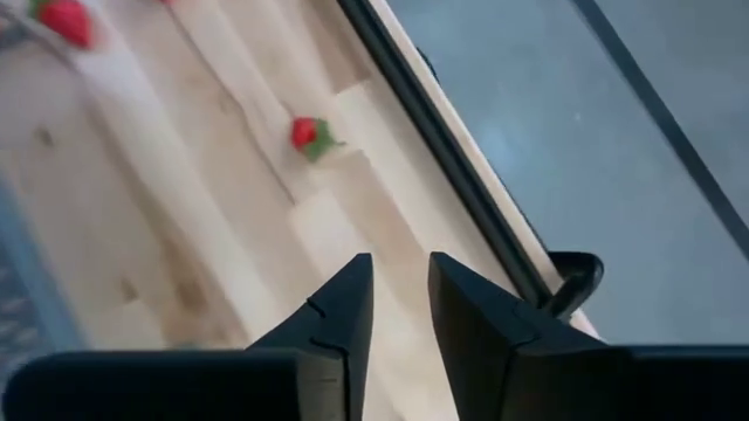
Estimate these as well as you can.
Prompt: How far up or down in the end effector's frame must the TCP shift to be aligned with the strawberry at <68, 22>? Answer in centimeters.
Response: In the gripper's own frame, the vertical correction needed to align with the strawberry at <68, 22> is 9.0 centimeters up.

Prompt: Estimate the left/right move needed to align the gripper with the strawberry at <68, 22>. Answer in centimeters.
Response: Centering the tool tip on the strawberry at <68, 22> calls for a sideways translation of 25.9 centimeters left.

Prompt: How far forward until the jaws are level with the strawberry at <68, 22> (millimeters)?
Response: The along-axis distance from the fingertips to the strawberry at <68, 22> works out to 244 millimeters.

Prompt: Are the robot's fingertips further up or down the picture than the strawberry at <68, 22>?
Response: The robot's fingertips are further down in the picture.

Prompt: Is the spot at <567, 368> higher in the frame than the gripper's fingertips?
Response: No.

